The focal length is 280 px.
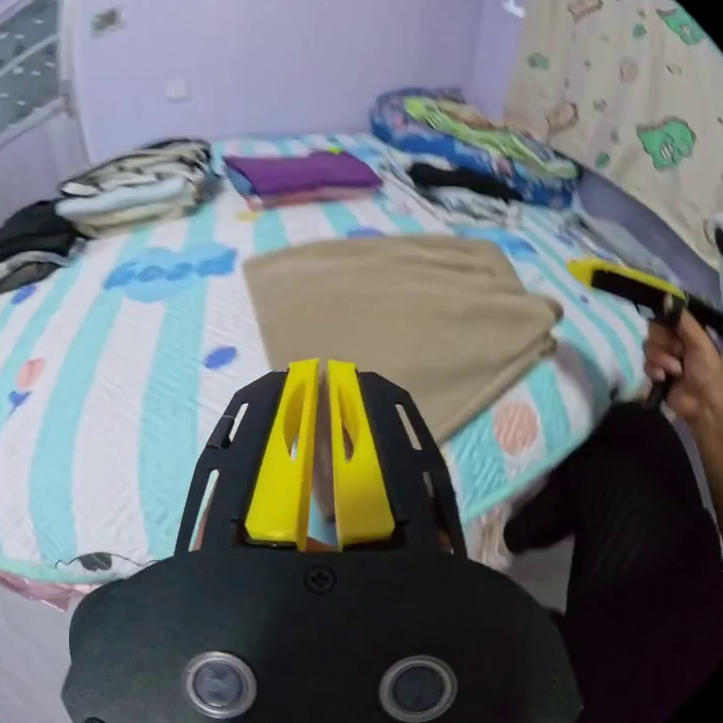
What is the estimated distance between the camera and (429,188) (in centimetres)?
66.9

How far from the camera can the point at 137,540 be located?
0.166m

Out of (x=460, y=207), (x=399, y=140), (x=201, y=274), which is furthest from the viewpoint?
(x=399, y=140)

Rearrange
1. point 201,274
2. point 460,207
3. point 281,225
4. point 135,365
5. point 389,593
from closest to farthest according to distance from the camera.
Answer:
point 389,593 < point 135,365 < point 201,274 < point 281,225 < point 460,207

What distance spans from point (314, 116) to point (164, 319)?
1.625 m

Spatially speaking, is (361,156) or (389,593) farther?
(361,156)

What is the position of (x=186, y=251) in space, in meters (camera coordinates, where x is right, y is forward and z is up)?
(-0.330, 0.446, 0.214)

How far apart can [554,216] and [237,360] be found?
4.385ft

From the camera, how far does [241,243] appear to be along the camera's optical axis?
474 millimetres

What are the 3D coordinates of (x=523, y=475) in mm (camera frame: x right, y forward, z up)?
(188, 279, -128)

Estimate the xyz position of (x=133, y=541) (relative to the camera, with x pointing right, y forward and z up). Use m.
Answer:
(-0.198, 0.164, -0.163)

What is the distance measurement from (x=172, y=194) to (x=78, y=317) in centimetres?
35.9

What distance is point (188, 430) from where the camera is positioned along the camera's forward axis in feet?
0.776

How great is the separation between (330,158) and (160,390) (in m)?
0.763

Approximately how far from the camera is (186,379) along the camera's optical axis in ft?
0.896

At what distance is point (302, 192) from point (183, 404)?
0.567m

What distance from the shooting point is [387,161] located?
80.5 cm

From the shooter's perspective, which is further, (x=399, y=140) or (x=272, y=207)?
(x=399, y=140)

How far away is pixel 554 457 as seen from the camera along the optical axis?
0.300m

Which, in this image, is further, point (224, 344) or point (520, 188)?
point (520, 188)

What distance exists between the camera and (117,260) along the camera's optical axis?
40.8 centimetres

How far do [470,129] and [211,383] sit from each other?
4.567 feet

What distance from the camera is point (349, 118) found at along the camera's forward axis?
1.303 metres
